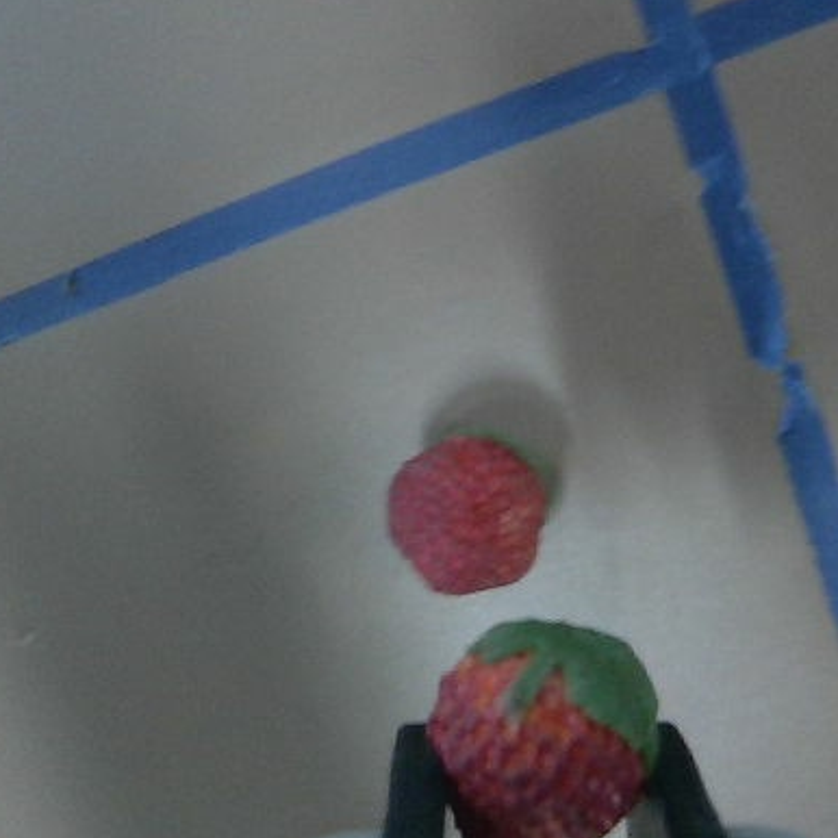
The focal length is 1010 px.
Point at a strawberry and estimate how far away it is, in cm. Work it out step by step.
Location: (541, 724)
Edge pixels: (450, 788), (655, 723)
Span in the image = √((655 - 450)² + (788 - 723)²) = 215 px
Real span ≈ 3.0 cm
Depth = focal length × real span / span in the image = 1010 × 3.0 / 215 = 14.1 cm
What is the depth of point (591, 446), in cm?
20.7
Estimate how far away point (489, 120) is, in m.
0.20
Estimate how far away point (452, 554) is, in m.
0.18
